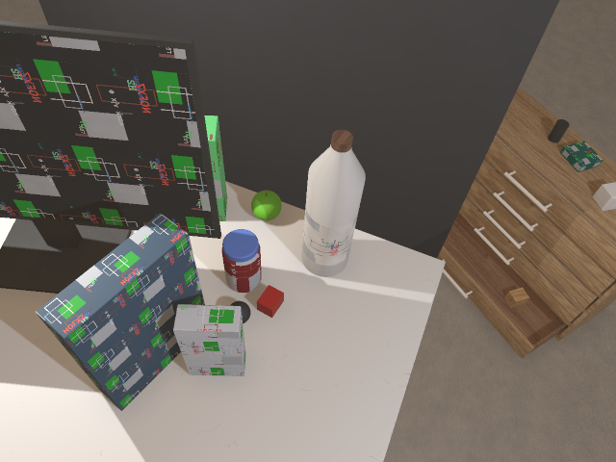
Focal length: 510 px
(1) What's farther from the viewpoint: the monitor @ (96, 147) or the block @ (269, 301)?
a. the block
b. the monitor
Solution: a
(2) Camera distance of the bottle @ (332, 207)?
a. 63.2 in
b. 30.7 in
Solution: b
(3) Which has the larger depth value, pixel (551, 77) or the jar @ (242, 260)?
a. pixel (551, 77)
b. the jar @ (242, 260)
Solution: a
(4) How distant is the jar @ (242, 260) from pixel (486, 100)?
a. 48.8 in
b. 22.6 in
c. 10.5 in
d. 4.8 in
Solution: b
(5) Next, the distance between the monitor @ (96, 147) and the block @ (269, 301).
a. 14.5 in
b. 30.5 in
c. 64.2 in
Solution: a
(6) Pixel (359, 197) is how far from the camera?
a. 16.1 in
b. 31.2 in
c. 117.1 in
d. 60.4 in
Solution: b
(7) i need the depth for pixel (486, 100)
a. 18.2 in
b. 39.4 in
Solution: b
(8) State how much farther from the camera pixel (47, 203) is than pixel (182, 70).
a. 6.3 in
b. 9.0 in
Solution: b
